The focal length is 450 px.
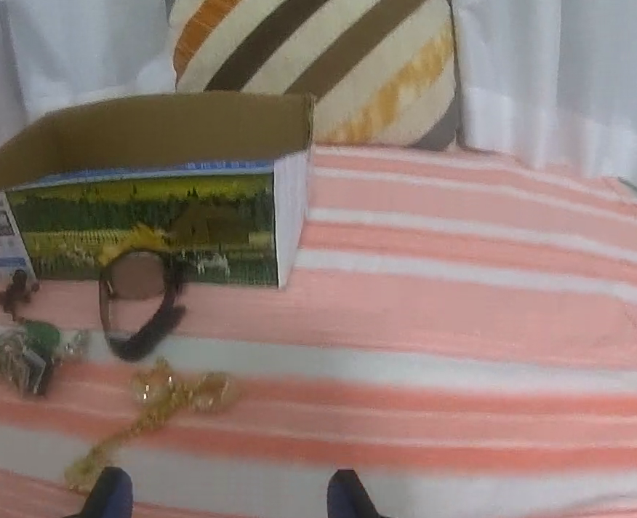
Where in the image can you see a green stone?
[41, 335]

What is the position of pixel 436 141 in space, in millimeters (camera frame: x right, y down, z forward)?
(166, -166, 592)

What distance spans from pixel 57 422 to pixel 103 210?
136 millimetres

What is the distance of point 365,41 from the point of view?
527 millimetres

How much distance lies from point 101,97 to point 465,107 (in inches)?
20.18

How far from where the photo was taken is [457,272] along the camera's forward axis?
0.326 m

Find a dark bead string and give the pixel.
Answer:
(14, 292)

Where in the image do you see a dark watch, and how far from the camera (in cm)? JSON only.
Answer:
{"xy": [137, 303], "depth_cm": 27.2}

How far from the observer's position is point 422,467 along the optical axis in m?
0.179

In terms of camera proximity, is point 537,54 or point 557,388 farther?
point 537,54

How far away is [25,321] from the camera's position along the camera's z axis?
0.244 meters

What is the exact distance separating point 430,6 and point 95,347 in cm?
57.9

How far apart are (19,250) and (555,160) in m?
0.682

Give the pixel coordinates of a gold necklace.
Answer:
[162, 407]

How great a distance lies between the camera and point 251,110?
0.417 metres

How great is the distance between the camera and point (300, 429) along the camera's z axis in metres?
0.195

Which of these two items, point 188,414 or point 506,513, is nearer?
point 506,513

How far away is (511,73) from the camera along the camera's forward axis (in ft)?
1.868

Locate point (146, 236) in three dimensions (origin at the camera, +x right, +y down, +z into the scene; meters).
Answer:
(-0.107, -0.017, 0.269)

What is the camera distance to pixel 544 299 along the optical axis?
1.005 feet

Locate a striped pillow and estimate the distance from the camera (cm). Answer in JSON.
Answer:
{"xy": [308, 14], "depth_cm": 51.3}
